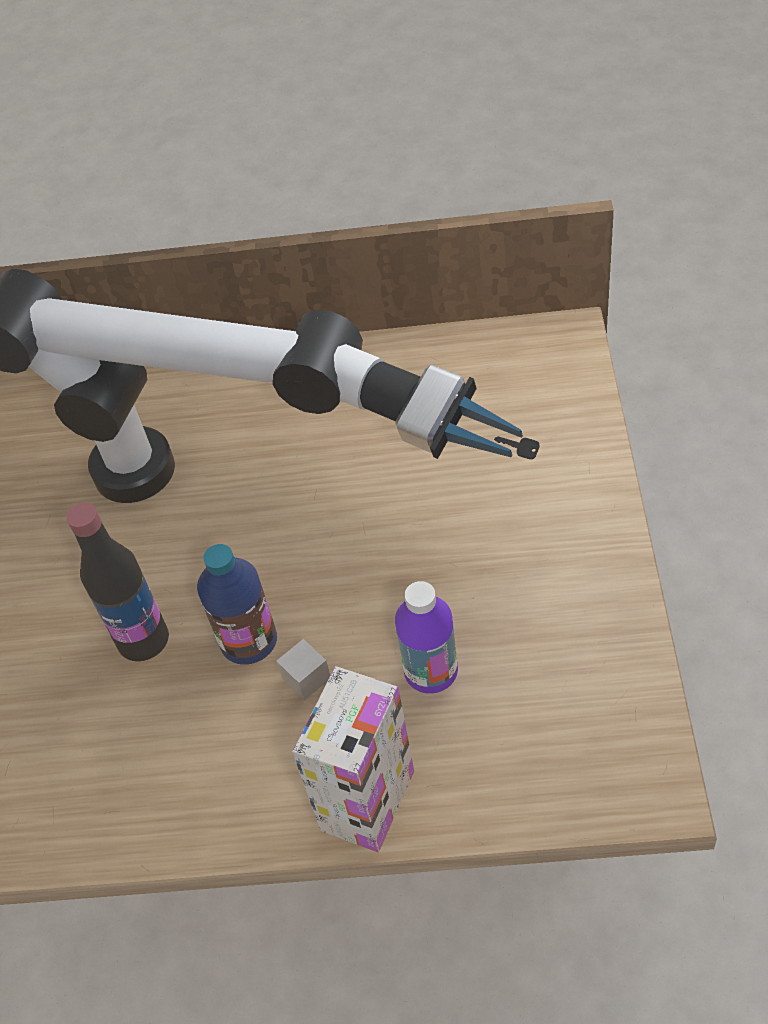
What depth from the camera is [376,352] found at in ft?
5.28

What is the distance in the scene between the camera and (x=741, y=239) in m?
2.63

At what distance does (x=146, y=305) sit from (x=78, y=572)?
377mm

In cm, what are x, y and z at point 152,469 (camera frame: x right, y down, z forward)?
(-28.3, -5.2, 147.6)

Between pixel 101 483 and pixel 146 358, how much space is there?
0.704 feet

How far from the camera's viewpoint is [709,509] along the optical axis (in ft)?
7.21

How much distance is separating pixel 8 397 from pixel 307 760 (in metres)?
0.80

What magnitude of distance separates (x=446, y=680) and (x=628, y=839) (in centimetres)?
24.5

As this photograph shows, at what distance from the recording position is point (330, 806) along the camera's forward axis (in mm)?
1137

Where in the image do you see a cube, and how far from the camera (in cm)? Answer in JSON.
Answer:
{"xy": [303, 669], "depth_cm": 127.7}

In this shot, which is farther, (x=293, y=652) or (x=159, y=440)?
(x=159, y=440)

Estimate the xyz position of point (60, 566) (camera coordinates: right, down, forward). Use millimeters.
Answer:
(-386, 65, 1444)

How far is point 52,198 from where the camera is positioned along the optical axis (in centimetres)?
297.6

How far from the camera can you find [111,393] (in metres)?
1.37

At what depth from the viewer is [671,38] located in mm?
3118

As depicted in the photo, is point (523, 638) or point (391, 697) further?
point (523, 638)

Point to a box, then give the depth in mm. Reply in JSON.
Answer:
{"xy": [355, 758], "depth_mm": 1056}

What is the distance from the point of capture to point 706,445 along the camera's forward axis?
2289 mm

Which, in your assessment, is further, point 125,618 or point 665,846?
point 125,618
